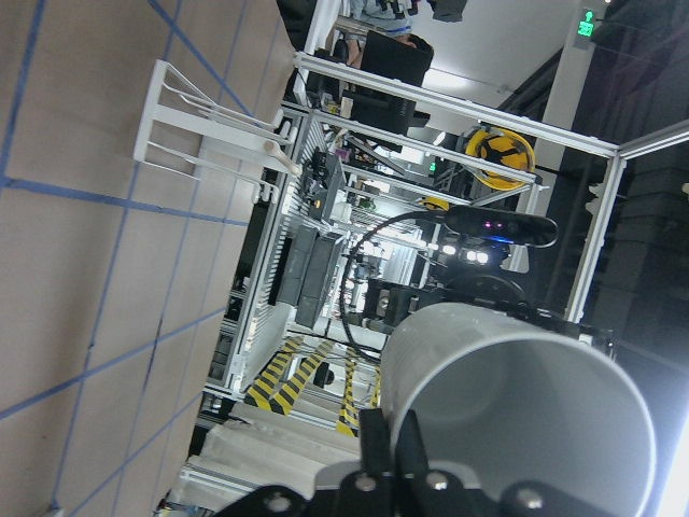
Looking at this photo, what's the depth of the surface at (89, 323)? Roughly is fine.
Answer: I'd say 711 millimetres.
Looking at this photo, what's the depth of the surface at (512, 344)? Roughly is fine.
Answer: I'd say 210 millimetres.
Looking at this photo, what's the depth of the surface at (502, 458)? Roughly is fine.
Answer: I'd say 199 millimetres.
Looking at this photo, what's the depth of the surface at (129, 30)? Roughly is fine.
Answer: I'd say 608 millimetres.
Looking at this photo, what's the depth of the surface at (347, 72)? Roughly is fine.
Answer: I'd say 1567 millimetres.
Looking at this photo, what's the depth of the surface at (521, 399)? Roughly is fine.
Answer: I'd say 209 millimetres.
